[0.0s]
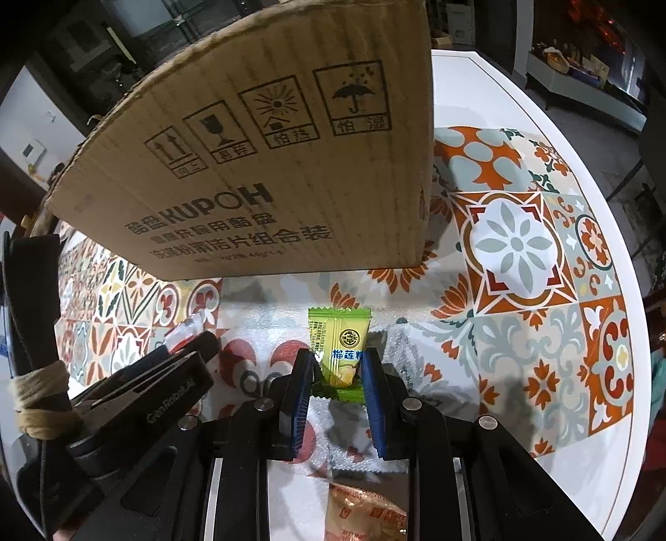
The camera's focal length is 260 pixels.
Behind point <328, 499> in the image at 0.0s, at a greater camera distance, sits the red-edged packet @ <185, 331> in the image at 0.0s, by 7.6cm.
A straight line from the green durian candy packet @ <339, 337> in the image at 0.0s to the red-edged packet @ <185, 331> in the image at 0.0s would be 14.5cm long.
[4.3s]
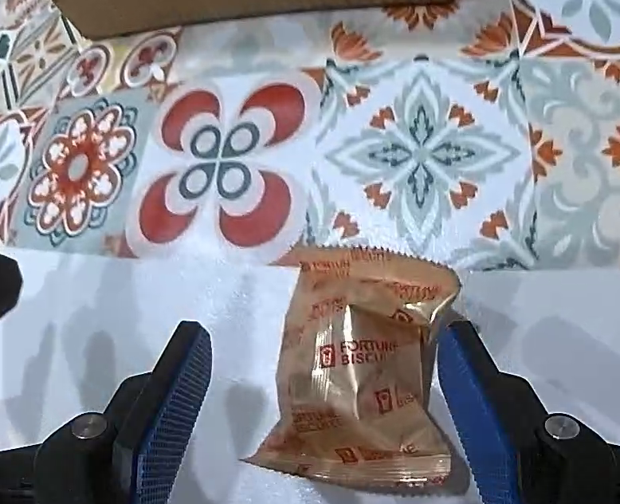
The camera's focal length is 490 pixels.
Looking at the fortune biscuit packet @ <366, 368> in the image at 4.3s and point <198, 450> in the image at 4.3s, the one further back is point <198, 450> in the image at 4.3s.
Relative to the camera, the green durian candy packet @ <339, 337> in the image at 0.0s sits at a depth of 11.9cm.
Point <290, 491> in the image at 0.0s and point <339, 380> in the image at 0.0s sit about 9.6cm from each other.
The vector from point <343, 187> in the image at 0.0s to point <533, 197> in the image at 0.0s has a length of 17.6cm.
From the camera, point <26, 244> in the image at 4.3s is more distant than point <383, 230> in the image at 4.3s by 5.4cm.
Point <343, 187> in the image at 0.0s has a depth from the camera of 9.0cm.
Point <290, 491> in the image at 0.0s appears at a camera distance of 12.6cm.
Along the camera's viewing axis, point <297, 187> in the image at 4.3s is 20.4cm out.
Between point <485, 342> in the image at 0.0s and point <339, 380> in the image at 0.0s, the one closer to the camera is point <339, 380> in the image at 0.0s.
